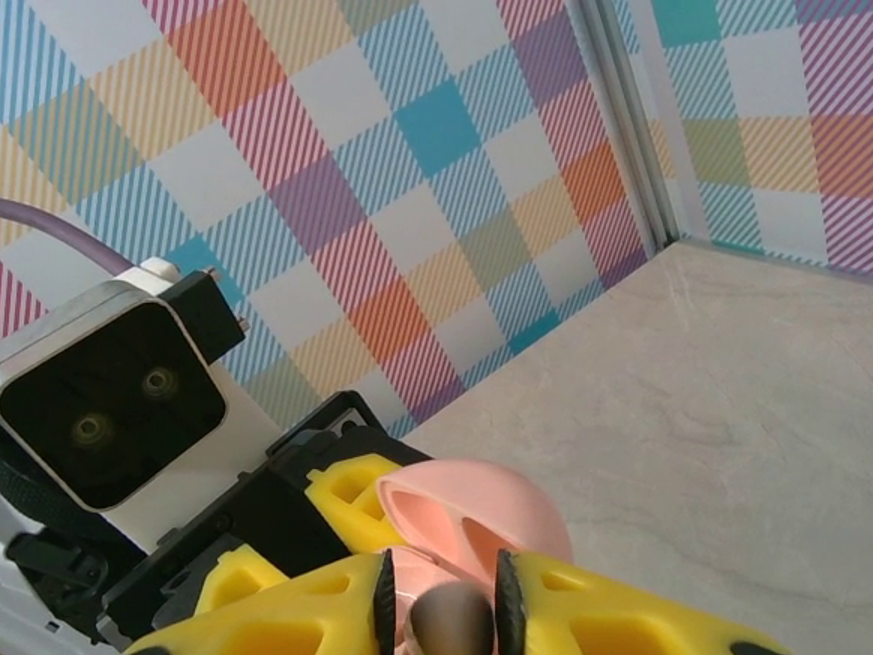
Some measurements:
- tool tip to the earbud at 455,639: 0.3in.
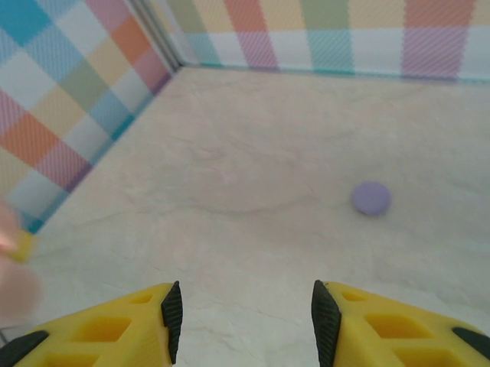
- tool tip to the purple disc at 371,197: 14.1in.
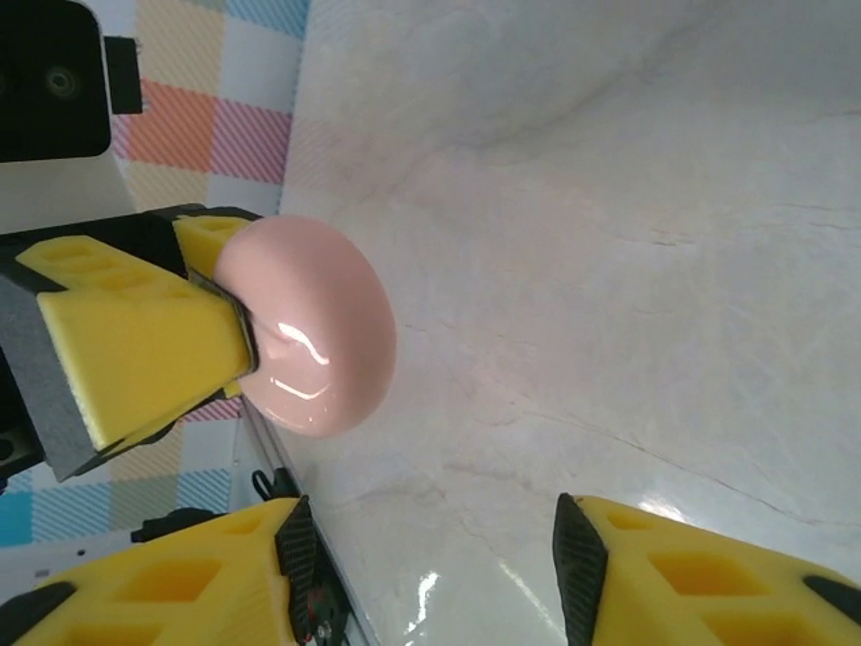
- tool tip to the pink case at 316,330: 1.6in.
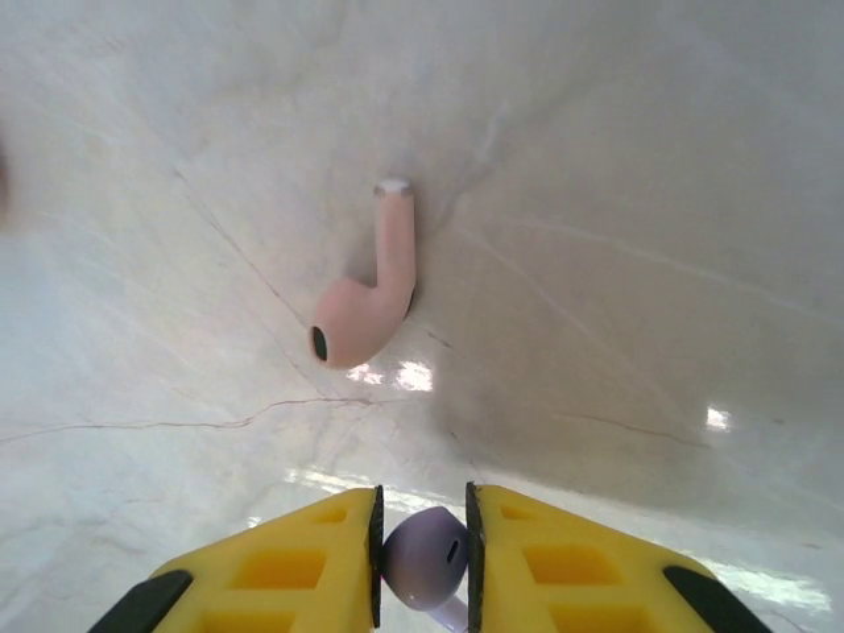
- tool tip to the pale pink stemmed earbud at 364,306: 1.5in.
